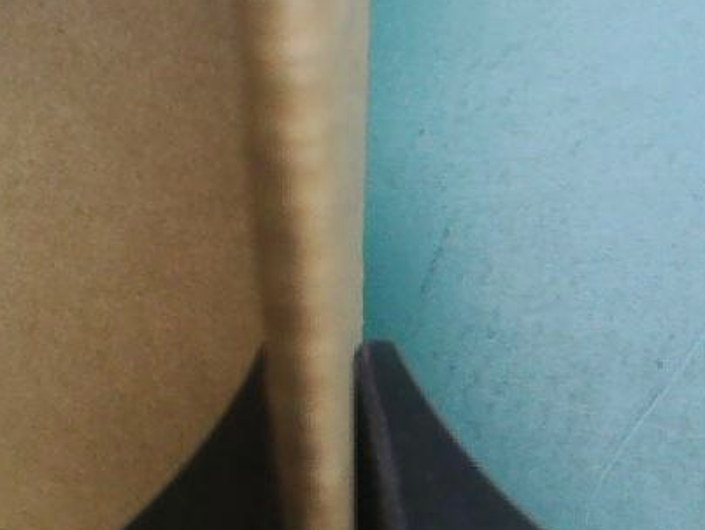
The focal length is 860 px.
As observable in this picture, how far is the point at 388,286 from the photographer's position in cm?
31.8

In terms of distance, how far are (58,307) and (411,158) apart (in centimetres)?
18.3

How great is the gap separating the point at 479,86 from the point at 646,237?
8.3 cm

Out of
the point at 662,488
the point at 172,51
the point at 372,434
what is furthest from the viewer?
the point at 662,488

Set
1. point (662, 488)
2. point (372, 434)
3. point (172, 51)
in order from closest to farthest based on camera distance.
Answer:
point (372, 434) → point (172, 51) → point (662, 488)

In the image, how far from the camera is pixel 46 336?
0.570ft

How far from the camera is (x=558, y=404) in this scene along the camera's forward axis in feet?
0.99

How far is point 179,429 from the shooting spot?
0.18 m

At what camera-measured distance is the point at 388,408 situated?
101mm

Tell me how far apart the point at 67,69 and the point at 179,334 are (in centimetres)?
5.5

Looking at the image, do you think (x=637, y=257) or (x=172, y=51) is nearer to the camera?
(x=172, y=51)

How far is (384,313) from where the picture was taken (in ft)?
1.04

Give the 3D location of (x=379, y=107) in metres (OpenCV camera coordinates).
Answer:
(0.011, -0.062, 0.336)

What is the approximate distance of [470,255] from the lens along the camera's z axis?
12.49 inches

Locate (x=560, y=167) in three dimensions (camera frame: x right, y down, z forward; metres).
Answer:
(0.076, -0.036, 0.321)

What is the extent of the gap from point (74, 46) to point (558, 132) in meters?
0.21

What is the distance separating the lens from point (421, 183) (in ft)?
1.07

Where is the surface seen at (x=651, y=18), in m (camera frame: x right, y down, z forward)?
(0.114, -0.094, 0.329)

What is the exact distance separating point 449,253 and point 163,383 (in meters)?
0.16

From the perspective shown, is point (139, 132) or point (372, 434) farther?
point (139, 132)

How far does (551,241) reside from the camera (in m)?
0.32

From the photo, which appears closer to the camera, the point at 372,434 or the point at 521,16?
the point at 372,434

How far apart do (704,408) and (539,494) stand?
0.06 metres
